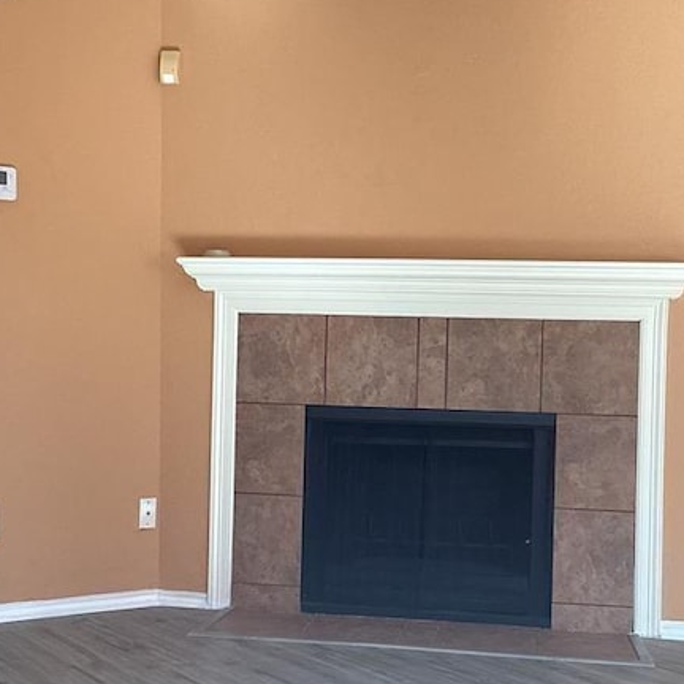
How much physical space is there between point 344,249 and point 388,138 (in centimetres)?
42

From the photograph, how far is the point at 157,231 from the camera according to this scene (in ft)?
13.7

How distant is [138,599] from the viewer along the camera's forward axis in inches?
163

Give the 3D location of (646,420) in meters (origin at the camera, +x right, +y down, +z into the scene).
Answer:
(1.03, 0.27, 3.87)

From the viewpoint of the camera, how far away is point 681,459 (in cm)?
387

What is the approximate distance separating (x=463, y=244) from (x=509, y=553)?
1.09 metres

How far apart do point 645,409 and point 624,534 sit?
0.43 metres

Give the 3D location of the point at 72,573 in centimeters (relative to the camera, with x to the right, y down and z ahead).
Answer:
(-96, 82, 401)

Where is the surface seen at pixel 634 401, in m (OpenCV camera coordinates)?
(0.99, 0.20, 3.89)

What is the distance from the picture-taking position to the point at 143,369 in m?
4.16

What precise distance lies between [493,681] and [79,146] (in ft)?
7.47

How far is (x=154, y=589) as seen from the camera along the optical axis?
417 cm

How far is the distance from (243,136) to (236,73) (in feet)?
0.74

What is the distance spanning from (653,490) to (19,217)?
2346 millimetres

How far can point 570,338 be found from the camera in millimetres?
3919

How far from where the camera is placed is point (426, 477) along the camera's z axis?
4.04 meters

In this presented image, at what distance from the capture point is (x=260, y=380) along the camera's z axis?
13.4 ft

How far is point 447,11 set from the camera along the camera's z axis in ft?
13.2
